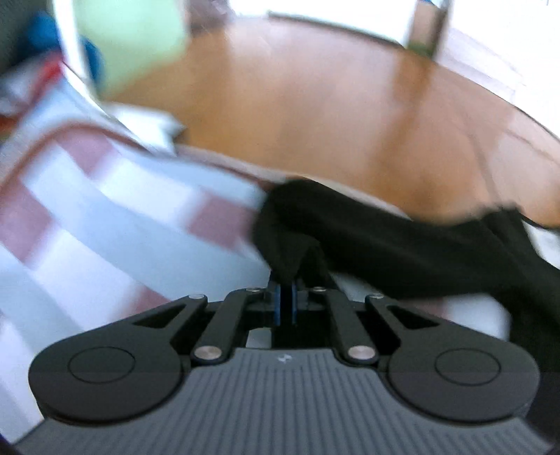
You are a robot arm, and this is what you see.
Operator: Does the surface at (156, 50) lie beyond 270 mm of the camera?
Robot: Yes
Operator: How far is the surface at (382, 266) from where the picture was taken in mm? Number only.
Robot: 187
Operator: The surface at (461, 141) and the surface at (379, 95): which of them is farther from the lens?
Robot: surface at (379, 95)
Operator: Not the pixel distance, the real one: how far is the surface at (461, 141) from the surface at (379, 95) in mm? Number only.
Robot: 189
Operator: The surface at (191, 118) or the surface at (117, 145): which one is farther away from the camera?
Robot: surface at (191, 118)
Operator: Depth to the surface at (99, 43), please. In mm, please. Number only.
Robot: 347
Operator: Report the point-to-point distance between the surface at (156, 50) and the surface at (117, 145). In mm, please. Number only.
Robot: 444
